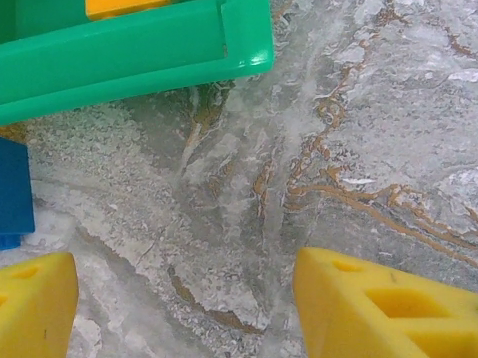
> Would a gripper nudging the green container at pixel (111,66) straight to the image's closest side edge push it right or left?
Left
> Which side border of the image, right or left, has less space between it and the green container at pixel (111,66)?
Left
